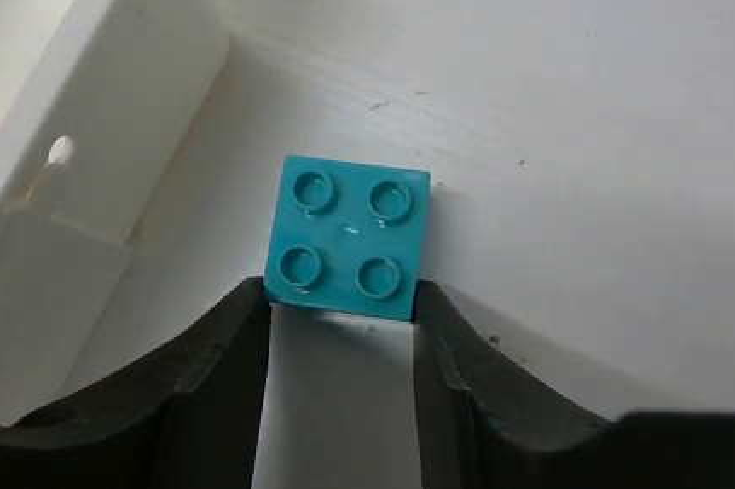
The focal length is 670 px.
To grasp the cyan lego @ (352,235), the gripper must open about 3.1 centimetres.
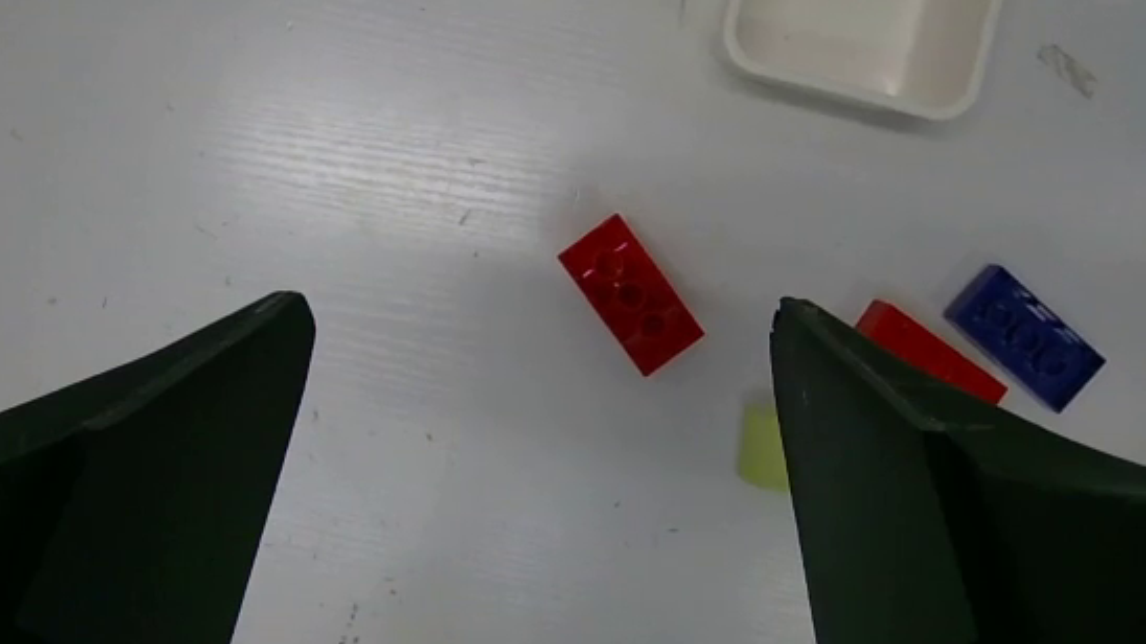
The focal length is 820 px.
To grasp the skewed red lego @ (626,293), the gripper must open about 3.2 centimetres.
